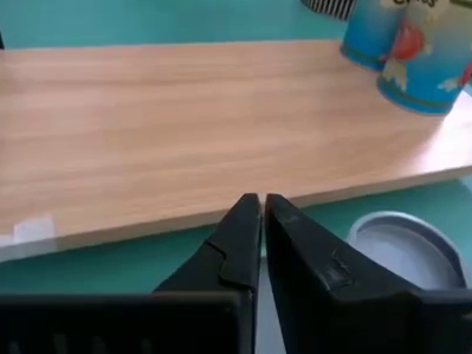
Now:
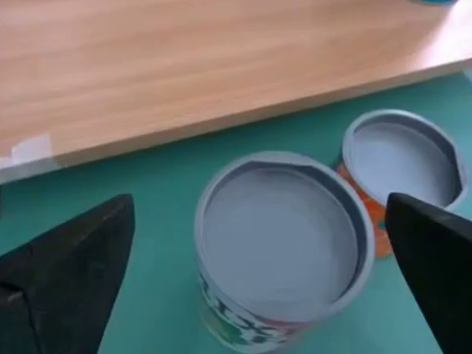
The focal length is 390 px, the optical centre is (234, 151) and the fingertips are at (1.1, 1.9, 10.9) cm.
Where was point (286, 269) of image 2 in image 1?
out of view
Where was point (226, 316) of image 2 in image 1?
out of view
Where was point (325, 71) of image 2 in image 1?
[325, 171]
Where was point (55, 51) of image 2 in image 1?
[69, 135]
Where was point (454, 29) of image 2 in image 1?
[448, 138]
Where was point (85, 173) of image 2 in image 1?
[81, 258]
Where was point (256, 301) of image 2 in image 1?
out of view
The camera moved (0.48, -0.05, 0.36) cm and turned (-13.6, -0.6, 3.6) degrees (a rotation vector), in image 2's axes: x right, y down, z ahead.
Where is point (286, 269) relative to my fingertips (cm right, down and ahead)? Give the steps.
In image 1: out of view, so can't triangulate
Depth ≈ 14.1 cm
Right of the camera = (x - centre x) · depth / focal length = (286 - 234) · 14.1 / 390 = 1.9 cm
Down from the camera = (y - centre y) · depth / focal length = (269 - 151) · 14.1 / 390 = 4.3 cm
Offset = (right, down, depth) - fingertips = (1.9, 4.3, 14.1) - (1.1, 1.9, 10.9) = (0.8, 2.4, 3.2) cm
If I closed now, would that point be between the fingertips? no
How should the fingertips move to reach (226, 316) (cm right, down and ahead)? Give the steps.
In image 1: out of view, so can't triangulate
Depth ≈ 14.8 cm
Right of the camera = (x - centre x) · depth / focal length = (226 - 234) · 14.8 / 390 = -0.3 cm
Down from the camera = (y - centre y) · depth / focal length = (316 - 151) · 14.8 / 390 = 6.3 cm
Offset = (right, down, depth) - fingertips = (-0.3, 6.3, 14.8) - (1.1, 1.9, 10.9) = (-1.4, 4.4, 3.9) cm
If I closed now, would that point be between the fingertips? no
